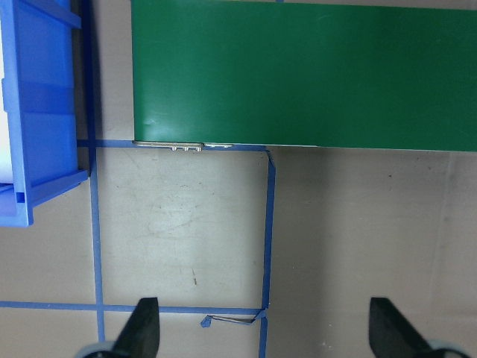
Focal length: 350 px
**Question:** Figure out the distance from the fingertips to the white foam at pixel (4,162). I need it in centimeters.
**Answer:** 42.4 centimeters

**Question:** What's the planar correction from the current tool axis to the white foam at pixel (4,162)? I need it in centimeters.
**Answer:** left: 31.4 centimeters, up: 4.9 centimeters

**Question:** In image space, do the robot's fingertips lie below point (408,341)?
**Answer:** no

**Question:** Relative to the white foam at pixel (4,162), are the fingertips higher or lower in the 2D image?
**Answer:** lower

